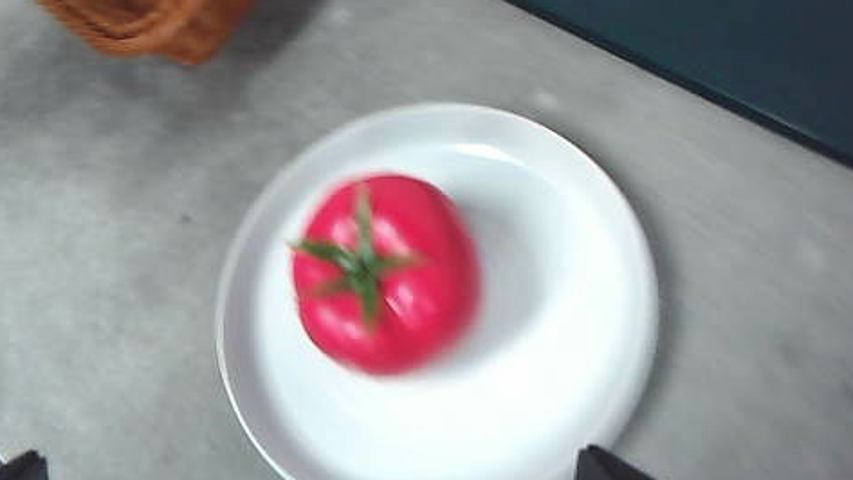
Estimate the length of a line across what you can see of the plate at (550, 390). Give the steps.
True span ≈ 18.5 cm
Edge pixels: (279, 475), (593, 161)
Apparent span = √((593 − 279)² + (475 − 161)²) = 444 px
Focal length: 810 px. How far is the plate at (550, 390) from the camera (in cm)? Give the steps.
Distance = focal length × true span ÷ apparent span = 810 × 18.5 ÷ 444 = 33.8 cm
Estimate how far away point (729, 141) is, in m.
0.337
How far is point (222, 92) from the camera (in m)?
0.444
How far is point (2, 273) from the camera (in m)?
0.457
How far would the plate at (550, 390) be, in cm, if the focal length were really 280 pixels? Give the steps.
Distance = focal length × true span ÷ apparent span = 280 × 18.5 ÷ 444 = 11.7 cm
